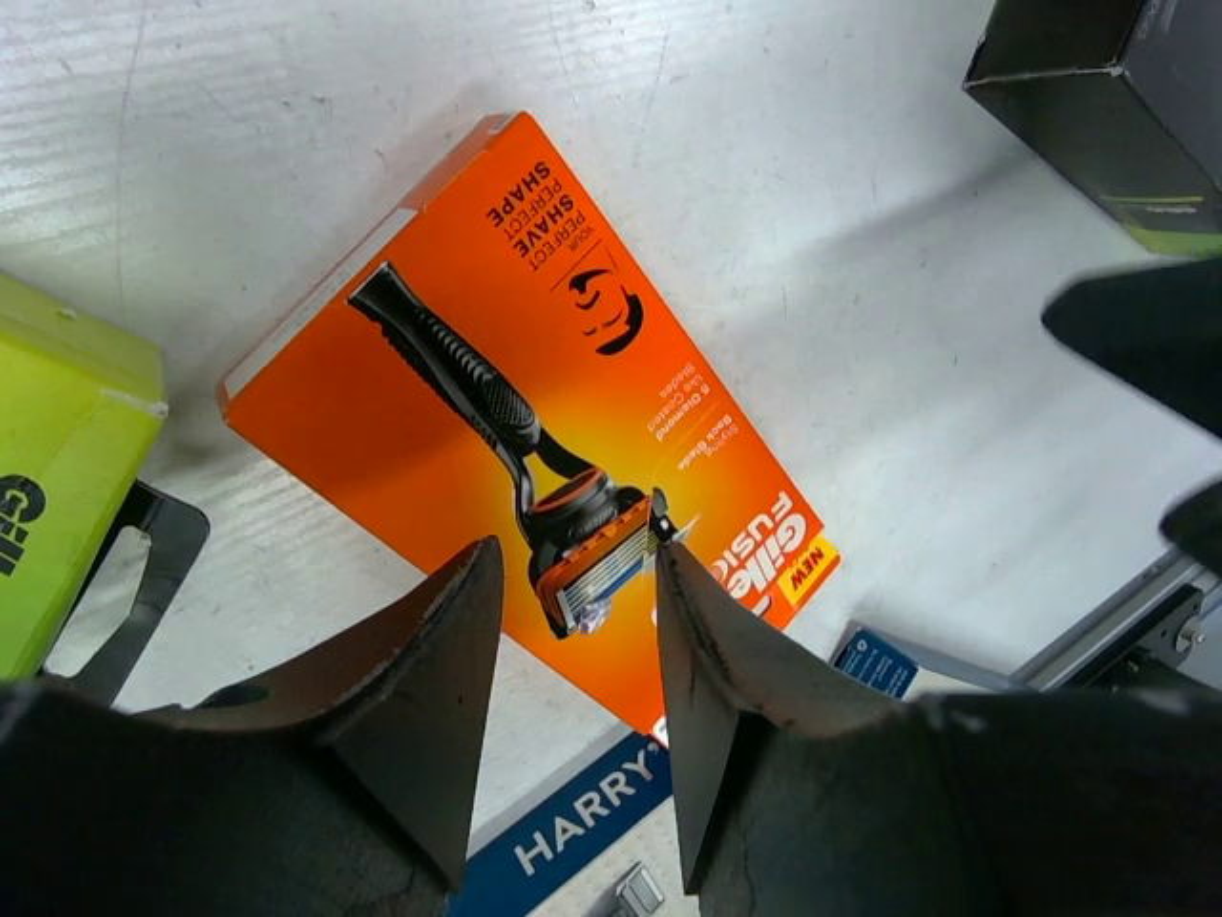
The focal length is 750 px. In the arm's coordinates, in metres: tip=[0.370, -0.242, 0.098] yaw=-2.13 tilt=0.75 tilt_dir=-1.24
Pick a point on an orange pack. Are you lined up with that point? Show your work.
Orange pack: at (485, 377)
Where the gripper would land if it went straight down: (476, 468)
Gap right in the picture ≈ 0.003 m
Gap up in the picture ≈ 0.024 m
Picture right, in the arm's axes = (cos(yaw), sin(yaw)) = (cos(-2.13), sin(-2.13)) = (-0.531, -0.848)
Picture up, in the arm's axes = (-sin(yaw), cos(yaw)) = (0.848, -0.531)
Move = gap right × picture right + gap up × picture up = 0.003 × (-0.531, -0.848) + 0.024 × (0.848, -0.531) = (0.019, -0.015) m
New position = tip + move = (0.370, -0.242) + (0.019, -0.015) = (0.389, -0.257) m
Length of the move = √(0.019² + (-0.015)²) = 0.024 m
Lined up (within 0.02 m)? 0.024 ≥ 0.02, so no
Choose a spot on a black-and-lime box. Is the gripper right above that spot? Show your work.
Black-and-lime box: at (1104, 85)
Where the gripper would land if it went straight down: (476, 468)
Gap right in the picture ≈ 0.208 m
Gap up in the picture ≈ 0.104 m
Picture right, in the arm's axes = (cos(yaw), sin(yaw)) = (cos(-2.13), sin(-2.13)) = (-0.531, -0.848)
Picture up, in the arm's axes = (-sin(yaw), cos(yaw)) = (0.848, -0.531)
Move = gap right × picture right + gap up × picture up = 0.208 × (-0.531, -0.848) + 0.104 × (0.848, -0.531) = (-0.022, -0.232) m
New position = tip + move = (0.370, -0.242) + (-0.022, -0.232) = (0.348, -0.474) m
Length of the move = √((-0.022)² + (-0.232)²) = 0.233 m
Lined up (within 0.02 m)? 0.233 ≥ 0.02, so no
